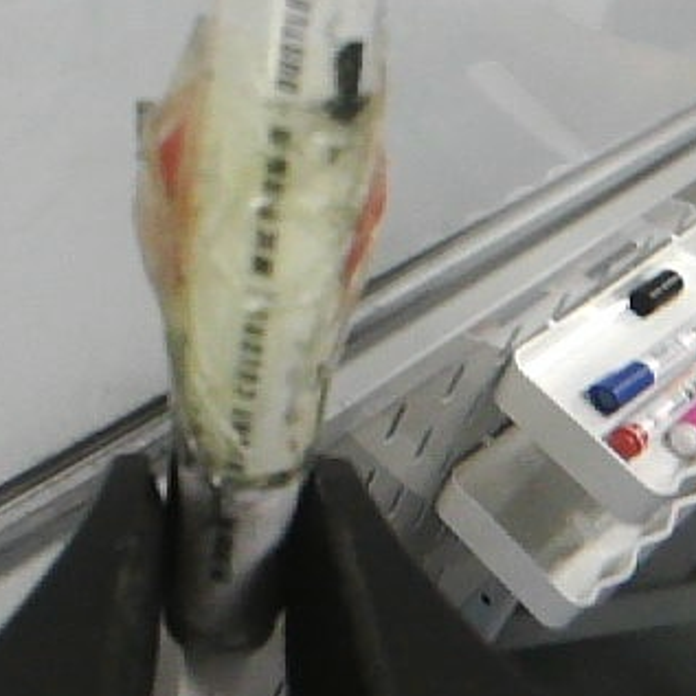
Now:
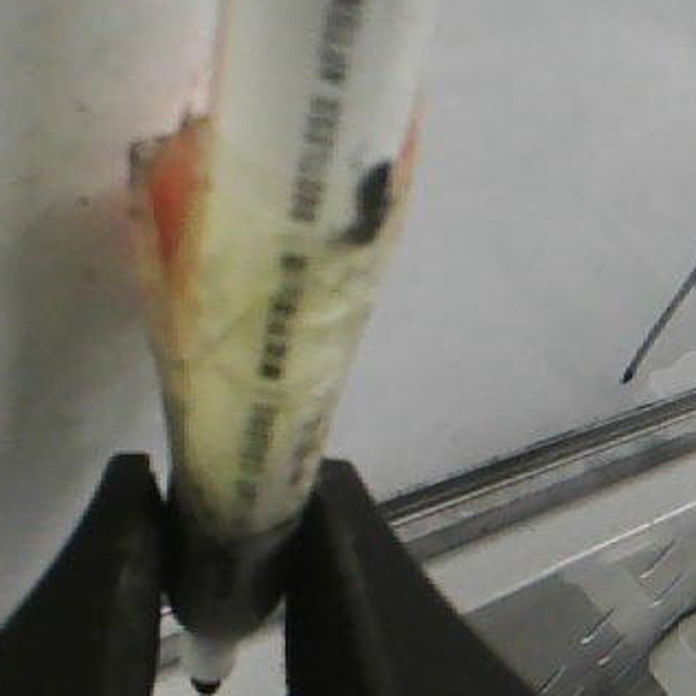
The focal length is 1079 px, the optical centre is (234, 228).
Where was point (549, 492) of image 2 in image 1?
hidden
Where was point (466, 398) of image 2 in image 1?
[97, 366]
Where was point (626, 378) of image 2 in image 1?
hidden
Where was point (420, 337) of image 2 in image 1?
[21, 338]
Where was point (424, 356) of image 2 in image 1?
[35, 349]
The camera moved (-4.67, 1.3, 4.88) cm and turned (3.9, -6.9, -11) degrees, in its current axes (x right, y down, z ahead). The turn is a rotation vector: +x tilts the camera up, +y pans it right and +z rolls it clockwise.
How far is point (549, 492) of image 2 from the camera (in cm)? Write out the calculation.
In image 1: hidden, so can't triangulate
Depth by eye ~ 22.8 cm
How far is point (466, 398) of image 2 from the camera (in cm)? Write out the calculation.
In image 1: (97, 366)
Lens distortion: small
Corrected for the turn = (97, 366) rotated by (-3.9, 6.9, 11) degrees = (195, 423)
Disparity in x = 195 - 466 = -271 px
Pixels from centre = 195 - 234 = -39 px
Depth = (focal length * move right - pixels from centre * move ahead) / disparity = (1079 * (-4.67) - (-39) * 4.88) / (-271) = (-5038.93 - (-190.32)) / (-271) = -4848.61 / (-271) = 17.9 cm
